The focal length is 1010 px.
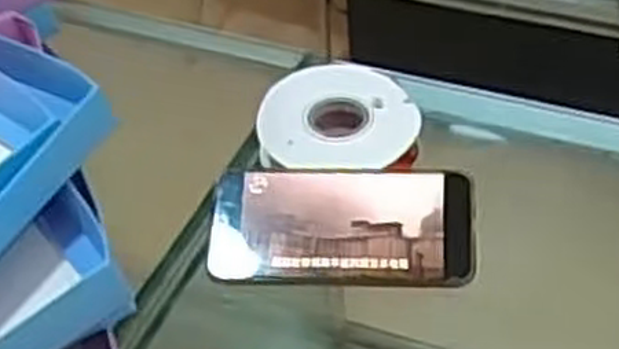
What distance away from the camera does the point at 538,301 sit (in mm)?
1743

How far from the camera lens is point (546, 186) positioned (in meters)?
1.71

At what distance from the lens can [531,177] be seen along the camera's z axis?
1.72 meters

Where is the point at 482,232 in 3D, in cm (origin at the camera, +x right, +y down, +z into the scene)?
(30.2, 10.2, 174.5)

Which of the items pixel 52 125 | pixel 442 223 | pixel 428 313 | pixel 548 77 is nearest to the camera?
pixel 52 125

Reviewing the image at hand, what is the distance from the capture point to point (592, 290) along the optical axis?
5.591 feet

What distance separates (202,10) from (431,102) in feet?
5.95

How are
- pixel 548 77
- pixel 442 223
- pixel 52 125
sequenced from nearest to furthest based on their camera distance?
pixel 52 125
pixel 442 223
pixel 548 77

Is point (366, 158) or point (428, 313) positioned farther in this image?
point (428, 313)

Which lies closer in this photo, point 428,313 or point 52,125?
point 52,125

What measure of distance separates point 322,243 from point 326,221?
0.049ft

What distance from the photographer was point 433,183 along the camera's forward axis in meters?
0.62

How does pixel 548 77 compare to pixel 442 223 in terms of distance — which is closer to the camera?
pixel 442 223

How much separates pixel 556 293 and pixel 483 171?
0.815 feet

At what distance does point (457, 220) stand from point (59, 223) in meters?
0.25

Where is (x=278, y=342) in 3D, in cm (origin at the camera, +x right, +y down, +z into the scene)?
(-2.7, 14.7, 87.4)

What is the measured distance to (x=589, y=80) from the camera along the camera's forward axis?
1940mm

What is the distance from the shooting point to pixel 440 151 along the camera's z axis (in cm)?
181.5

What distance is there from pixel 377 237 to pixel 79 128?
0.22 m

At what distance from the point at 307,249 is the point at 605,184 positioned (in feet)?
3.87

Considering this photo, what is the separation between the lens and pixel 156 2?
8.847 ft

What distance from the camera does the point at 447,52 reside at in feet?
6.69

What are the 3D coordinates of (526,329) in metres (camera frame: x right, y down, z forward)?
(0.381, 0.272, 1.747)
